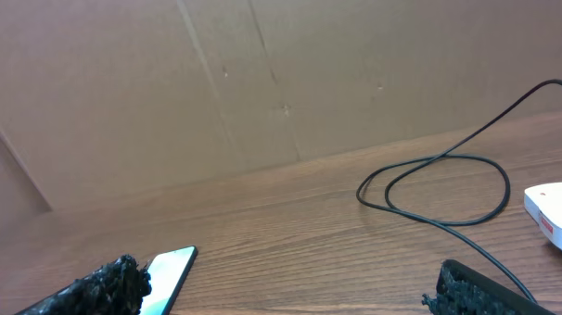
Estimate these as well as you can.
Q: Seen from the camera, does the white adapter at (558, 202) have to move closer or farther to get over to the phone at (171, 265)?
1) farther
2) closer
A: 1
Q: To withdraw sideways from the phone at (171, 265), should the gripper move to the left or to the right?
1) right
2) left
A: 1
Q: The white adapter at (558, 202) is where the phone at (171, 265) has to end up. Which way does it move, left or right?
1) right
2) left
A: 1
Q: Considering only the image's vertical axis, to reach the phone at (171, 265), which way does the white adapter at (558, 202) need to move?
1) up
2) down
A: 2
